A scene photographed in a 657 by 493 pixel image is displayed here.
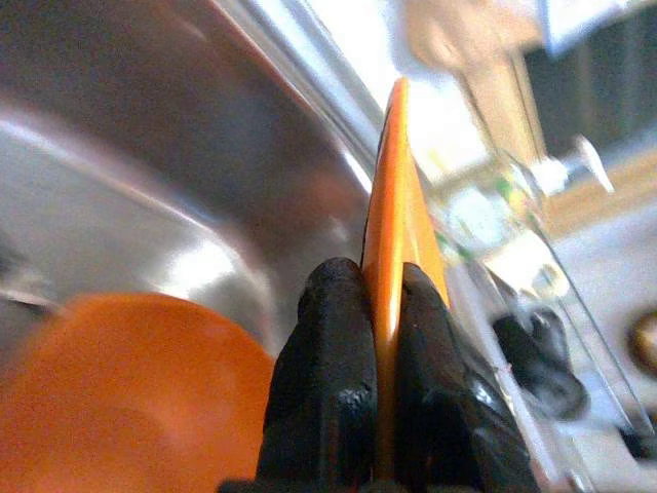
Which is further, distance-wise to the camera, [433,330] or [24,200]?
[24,200]

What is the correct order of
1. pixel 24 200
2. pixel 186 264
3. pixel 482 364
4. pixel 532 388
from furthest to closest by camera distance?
pixel 532 388
pixel 186 264
pixel 24 200
pixel 482 364

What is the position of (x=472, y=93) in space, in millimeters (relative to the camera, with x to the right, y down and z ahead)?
(153, -167, 454)

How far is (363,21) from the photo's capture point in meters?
0.35

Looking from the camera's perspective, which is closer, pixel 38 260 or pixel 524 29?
pixel 38 260

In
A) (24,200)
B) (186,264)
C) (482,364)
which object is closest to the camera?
(482,364)

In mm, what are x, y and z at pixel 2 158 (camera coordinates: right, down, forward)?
(-186, -50, 235)

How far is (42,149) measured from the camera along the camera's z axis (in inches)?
9.86

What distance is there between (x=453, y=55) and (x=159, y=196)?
286mm

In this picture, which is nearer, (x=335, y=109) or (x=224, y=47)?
(x=224, y=47)

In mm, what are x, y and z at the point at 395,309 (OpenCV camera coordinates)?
(11, 11, 72)

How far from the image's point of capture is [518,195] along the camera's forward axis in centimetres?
39.8

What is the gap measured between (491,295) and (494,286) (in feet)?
0.22

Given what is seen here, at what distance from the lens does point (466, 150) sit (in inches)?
20.40

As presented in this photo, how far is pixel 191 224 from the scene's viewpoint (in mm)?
341

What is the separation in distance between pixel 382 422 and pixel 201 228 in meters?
0.31

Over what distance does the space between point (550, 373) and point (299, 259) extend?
0.29 meters

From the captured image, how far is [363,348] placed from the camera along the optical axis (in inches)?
2.51

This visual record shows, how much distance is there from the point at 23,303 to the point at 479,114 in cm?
46.3

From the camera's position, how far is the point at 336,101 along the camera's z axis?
365 millimetres

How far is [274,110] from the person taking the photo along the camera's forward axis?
0.29m

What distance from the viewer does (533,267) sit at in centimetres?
54.7

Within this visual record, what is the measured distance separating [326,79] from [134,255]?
209mm
